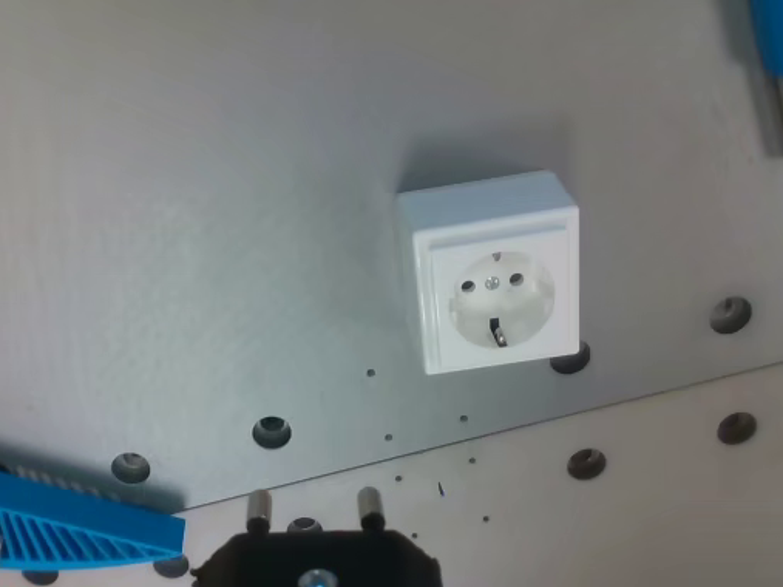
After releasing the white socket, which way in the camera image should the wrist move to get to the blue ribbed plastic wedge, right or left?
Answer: left
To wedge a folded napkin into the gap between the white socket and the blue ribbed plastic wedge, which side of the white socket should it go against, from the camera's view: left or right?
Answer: left
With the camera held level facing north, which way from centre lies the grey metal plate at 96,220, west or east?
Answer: west
